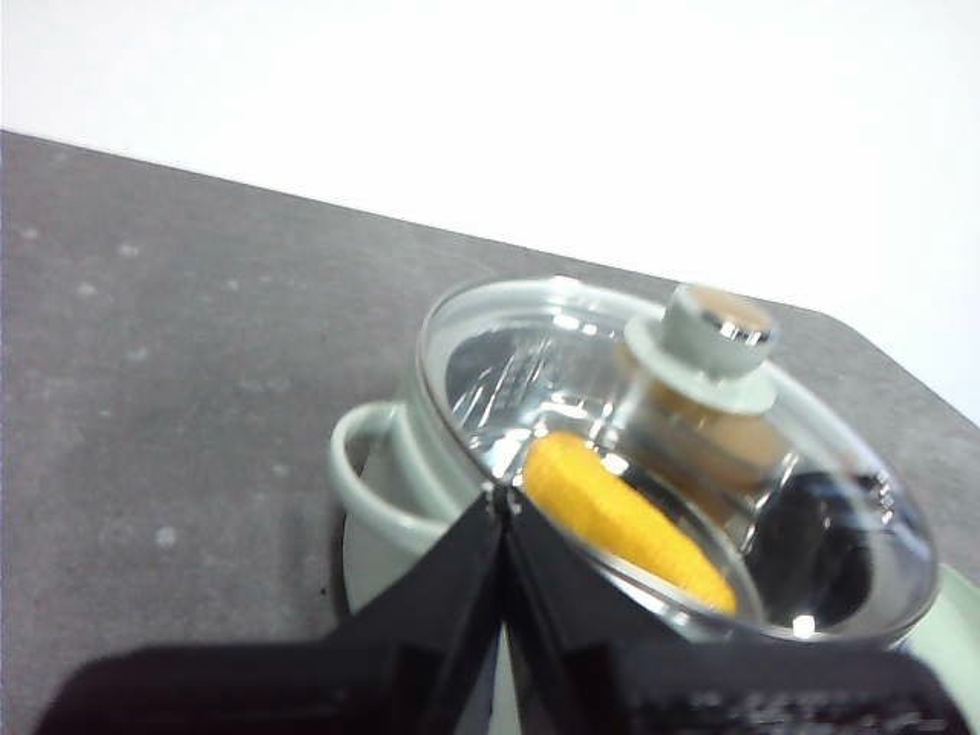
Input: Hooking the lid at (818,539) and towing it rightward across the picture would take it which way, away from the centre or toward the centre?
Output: Away from the centre
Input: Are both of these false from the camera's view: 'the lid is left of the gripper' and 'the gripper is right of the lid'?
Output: Yes
